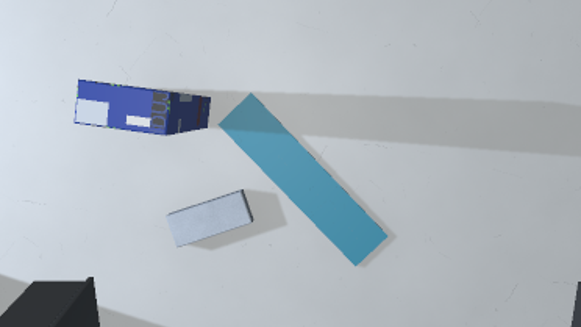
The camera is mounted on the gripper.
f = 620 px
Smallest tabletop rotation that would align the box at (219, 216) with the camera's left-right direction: 19 degrees
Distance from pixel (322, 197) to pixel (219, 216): 3 inches
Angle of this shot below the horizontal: 85 degrees
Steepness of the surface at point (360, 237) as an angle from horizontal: 0 degrees
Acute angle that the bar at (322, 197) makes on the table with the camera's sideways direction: 46 degrees
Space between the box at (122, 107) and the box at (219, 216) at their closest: 2 inches
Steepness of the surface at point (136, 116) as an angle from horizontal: 0 degrees
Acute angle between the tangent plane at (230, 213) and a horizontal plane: 0 degrees
